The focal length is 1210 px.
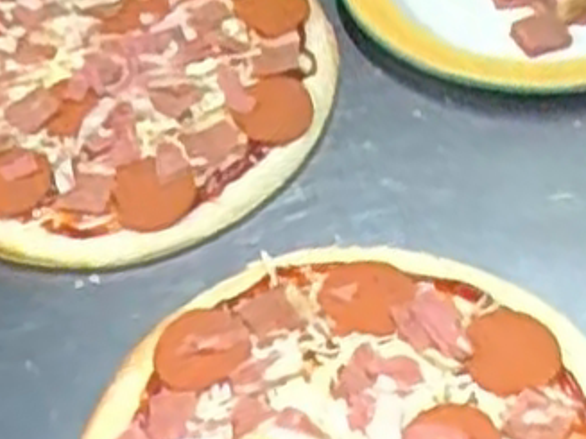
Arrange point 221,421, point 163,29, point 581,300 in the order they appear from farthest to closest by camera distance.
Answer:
point 163,29, point 581,300, point 221,421

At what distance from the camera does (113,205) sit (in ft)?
2.223

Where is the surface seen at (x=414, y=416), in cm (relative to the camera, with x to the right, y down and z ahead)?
(5.6, 9.1, 55.8)

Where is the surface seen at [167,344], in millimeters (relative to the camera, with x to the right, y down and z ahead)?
(-61, 61, 593)

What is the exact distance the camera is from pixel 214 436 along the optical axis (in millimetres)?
559

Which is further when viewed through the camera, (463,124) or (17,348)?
(463,124)

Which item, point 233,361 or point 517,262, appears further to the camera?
point 517,262

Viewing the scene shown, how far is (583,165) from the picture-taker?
693 millimetres

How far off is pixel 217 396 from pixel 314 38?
28.4cm

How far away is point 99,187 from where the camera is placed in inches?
26.98

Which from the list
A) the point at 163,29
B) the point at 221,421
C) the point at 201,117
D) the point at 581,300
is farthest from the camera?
the point at 163,29

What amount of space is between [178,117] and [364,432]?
0.244 m

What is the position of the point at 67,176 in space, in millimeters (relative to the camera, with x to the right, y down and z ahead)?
(-129, -25, 693)

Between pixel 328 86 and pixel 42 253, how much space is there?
205mm

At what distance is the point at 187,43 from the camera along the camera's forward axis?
0.766m

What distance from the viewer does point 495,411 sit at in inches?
21.91

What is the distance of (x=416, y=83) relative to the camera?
2.387 feet

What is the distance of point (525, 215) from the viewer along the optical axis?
2.210 feet

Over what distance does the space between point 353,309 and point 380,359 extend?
0.035 m

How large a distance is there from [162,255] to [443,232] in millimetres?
157

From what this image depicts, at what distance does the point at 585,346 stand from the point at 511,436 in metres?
0.065

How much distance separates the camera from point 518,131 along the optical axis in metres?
0.710

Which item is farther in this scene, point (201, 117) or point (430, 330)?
point (201, 117)
